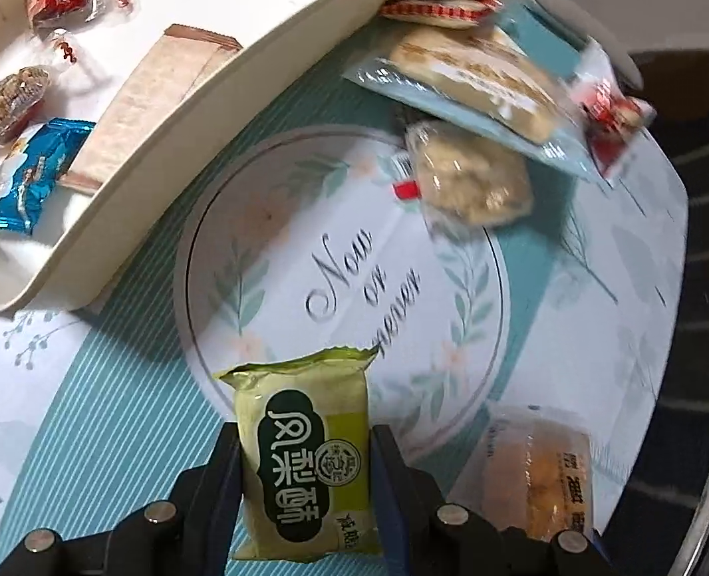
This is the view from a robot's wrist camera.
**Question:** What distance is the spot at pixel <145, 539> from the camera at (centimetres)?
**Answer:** I'd estimate 5.9 cm.

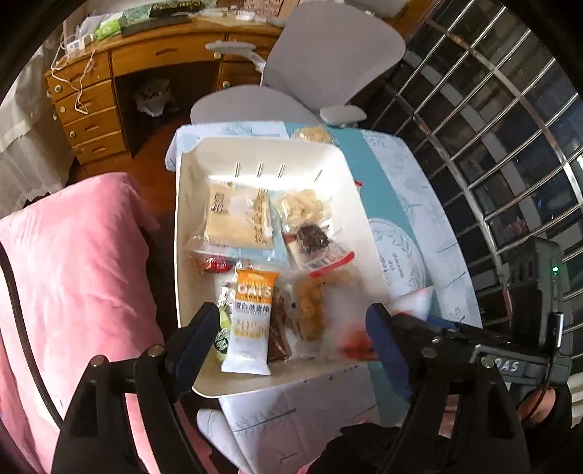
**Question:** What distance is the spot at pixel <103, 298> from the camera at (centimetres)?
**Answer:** I'd estimate 32.6 cm.

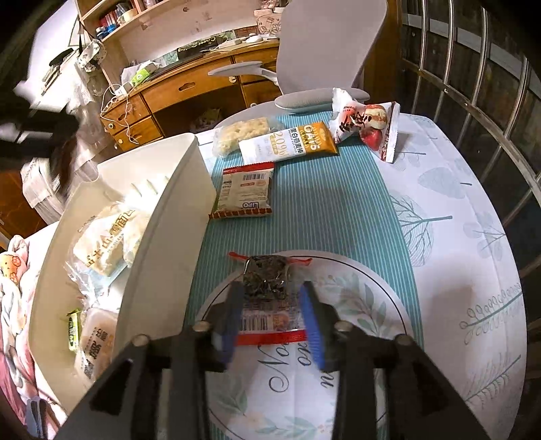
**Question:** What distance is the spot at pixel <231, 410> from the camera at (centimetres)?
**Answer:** I'd estimate 13.3 cm.

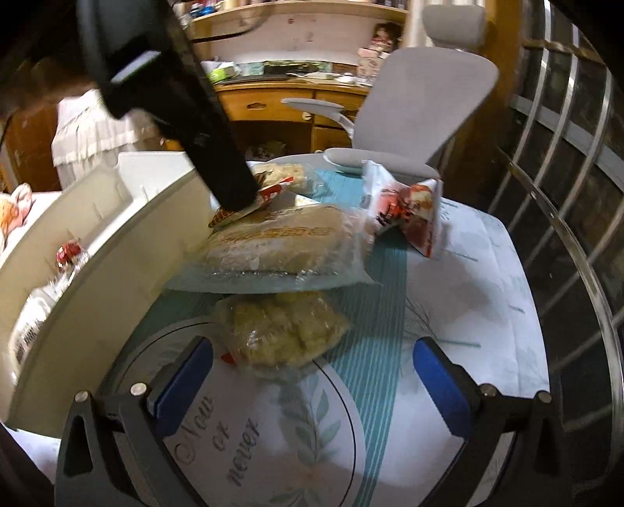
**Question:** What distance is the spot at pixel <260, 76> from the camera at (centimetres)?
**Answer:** I'd estimate 89.9 cm.

